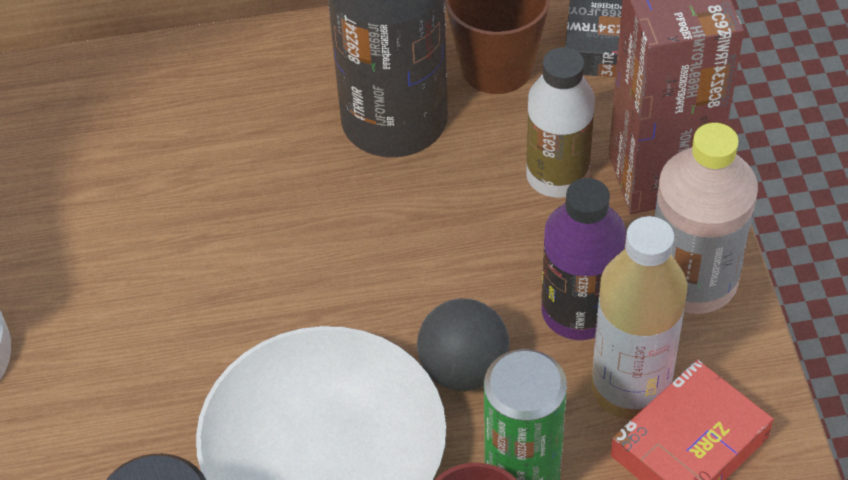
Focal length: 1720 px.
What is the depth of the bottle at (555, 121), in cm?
129.0
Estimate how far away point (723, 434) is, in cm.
119.1
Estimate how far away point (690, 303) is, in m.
1.274
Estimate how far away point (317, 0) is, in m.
1.708
